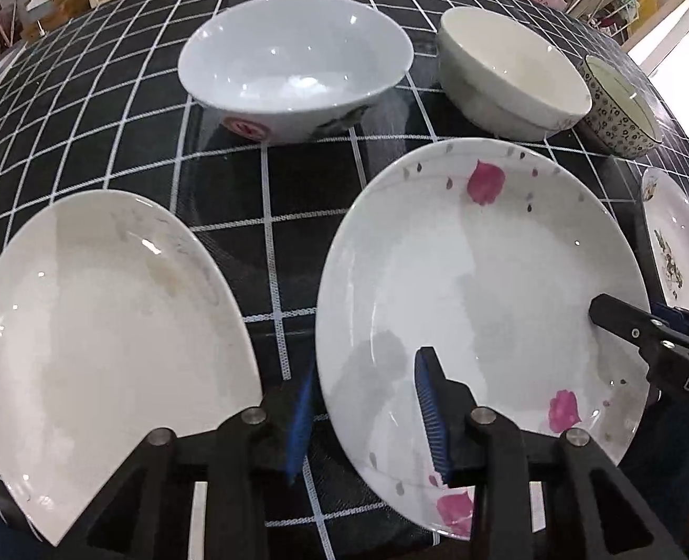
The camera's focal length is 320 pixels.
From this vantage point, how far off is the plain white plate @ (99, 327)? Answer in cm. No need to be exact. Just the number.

12

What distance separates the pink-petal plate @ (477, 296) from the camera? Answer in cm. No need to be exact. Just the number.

14

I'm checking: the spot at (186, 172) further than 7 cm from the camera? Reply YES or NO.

YES

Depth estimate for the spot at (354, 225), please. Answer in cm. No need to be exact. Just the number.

12

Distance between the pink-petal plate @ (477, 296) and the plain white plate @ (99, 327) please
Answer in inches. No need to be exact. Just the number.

7

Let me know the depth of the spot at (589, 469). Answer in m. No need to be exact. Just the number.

0.05

